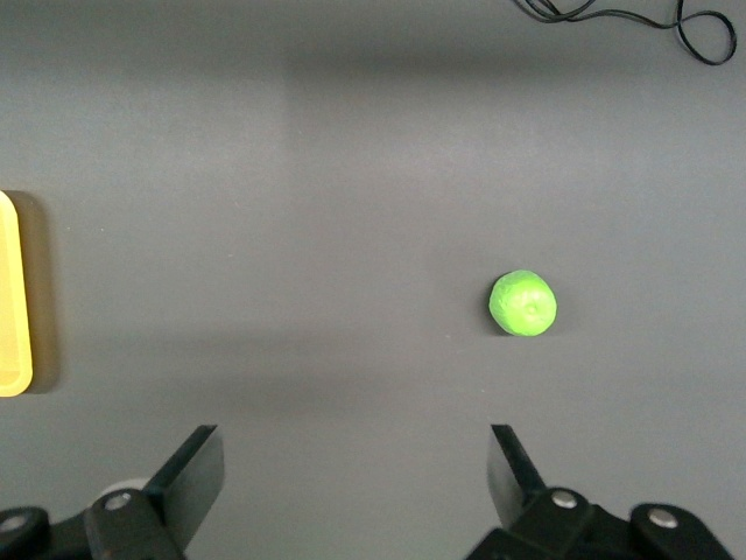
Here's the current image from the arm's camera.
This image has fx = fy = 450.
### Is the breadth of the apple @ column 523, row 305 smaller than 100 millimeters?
yes

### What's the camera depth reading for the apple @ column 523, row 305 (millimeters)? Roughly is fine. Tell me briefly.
Estimated at 488 millimeters.

